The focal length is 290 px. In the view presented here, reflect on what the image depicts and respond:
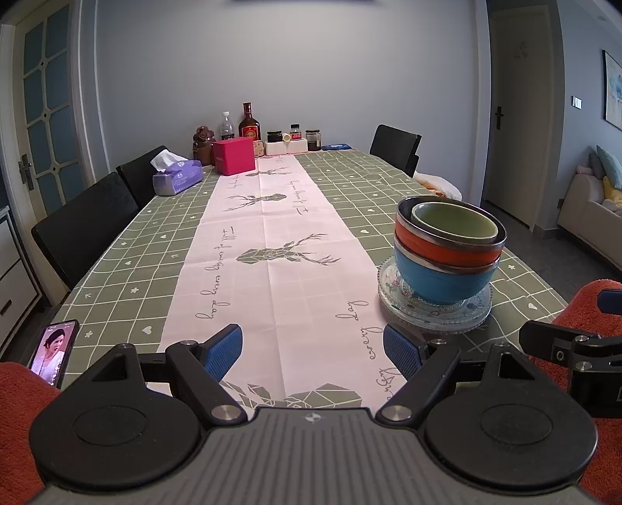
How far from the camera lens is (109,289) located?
1.267ft

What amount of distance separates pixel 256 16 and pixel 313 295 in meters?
1.334

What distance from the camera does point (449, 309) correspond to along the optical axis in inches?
11.66

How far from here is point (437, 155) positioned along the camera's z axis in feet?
4.778

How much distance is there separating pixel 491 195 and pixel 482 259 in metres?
3.080

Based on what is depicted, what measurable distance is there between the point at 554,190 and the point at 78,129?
3412 mm

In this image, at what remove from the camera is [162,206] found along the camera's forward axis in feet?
2.346

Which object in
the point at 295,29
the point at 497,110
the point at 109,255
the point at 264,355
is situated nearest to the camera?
the point at 264,355

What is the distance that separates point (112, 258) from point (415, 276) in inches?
21.08

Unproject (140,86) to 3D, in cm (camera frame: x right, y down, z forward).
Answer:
(-81.6, -82.2, 101.9)

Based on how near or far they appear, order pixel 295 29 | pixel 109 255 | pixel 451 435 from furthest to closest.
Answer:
pixel 295 29 → pixel 109 255 → pixel 451 435

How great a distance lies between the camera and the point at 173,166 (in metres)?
0.800

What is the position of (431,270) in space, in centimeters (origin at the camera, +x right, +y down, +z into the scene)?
(11.4, 1.1, 26.3)

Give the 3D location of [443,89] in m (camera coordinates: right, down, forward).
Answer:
(0.714, -0.923, 1.266)

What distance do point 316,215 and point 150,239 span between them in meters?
0.355

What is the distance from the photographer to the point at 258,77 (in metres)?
1.124

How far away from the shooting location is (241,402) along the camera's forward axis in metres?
0.235

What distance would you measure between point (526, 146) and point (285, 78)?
2.281m

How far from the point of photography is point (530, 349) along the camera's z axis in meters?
0.118

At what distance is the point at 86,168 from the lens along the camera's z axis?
1122mm

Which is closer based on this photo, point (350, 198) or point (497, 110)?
point (350, 198)

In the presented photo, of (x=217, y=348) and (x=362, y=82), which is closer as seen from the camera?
(x=217, y=348)

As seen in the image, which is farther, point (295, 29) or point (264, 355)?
point (295, 29)
